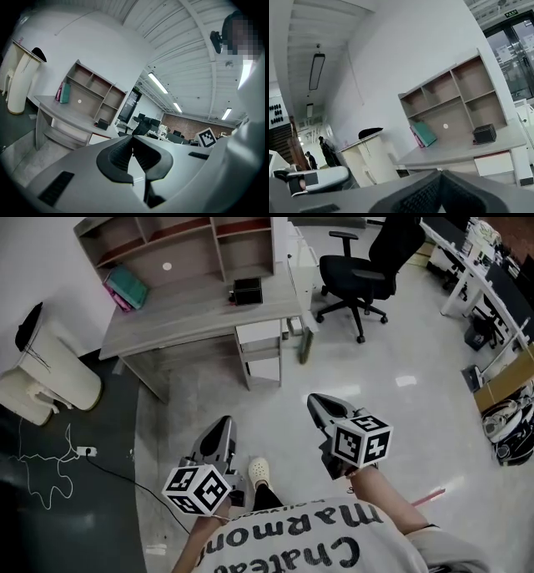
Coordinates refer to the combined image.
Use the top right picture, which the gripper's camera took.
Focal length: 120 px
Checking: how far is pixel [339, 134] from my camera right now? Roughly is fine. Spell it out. Three hundred fifty-four centimetres.
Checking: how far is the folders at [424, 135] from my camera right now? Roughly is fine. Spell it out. One hundred twelve centimetres.
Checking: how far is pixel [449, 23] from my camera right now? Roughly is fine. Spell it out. Eighty-eight centimetres.
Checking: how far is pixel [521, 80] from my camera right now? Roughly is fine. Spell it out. Two hundred three centimetres.
